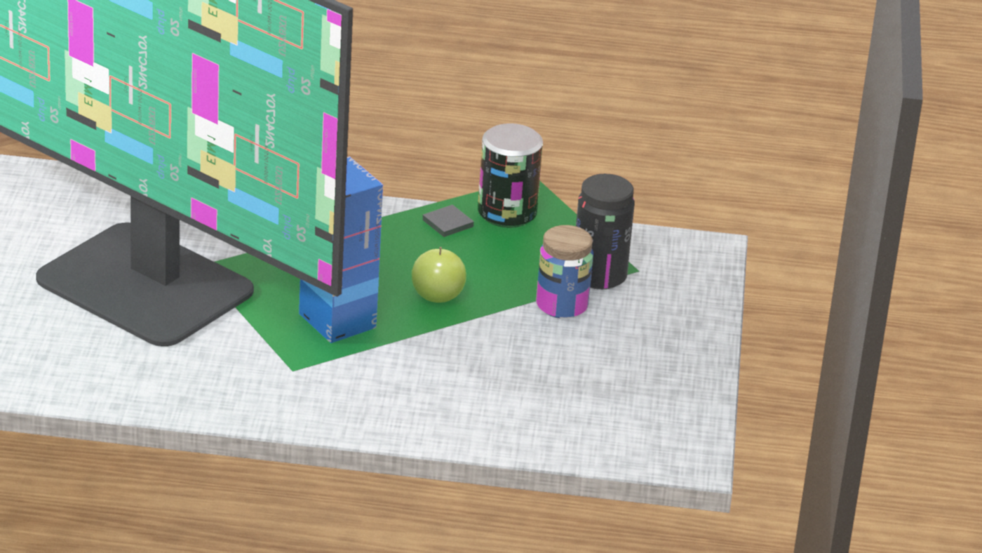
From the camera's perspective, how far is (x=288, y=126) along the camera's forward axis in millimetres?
3234

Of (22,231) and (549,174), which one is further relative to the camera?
(549,174)

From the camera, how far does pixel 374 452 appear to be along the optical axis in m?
3.270

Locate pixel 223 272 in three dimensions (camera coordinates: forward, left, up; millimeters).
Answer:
(3527, 318, 5)

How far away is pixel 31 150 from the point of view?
5.443 metres

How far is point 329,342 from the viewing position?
11.277 ft

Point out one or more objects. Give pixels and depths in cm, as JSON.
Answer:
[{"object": "jar", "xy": [607, 227], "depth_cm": 350.8}, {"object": "tile", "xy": [447, 220], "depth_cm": 365.6}]

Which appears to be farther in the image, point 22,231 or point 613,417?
point 22,231

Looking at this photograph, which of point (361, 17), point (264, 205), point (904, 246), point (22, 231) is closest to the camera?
point (264, 205)

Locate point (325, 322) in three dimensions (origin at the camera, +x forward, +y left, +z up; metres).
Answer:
(3.431, 0.191, -0.053)

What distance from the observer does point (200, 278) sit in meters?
3.513

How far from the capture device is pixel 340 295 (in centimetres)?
340.6

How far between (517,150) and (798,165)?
203.4 cm

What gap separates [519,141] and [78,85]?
551 millimetres

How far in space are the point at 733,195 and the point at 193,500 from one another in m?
1.337

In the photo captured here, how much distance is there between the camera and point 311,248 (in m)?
3.294

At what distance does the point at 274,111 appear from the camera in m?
3.238

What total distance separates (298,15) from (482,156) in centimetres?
53.7
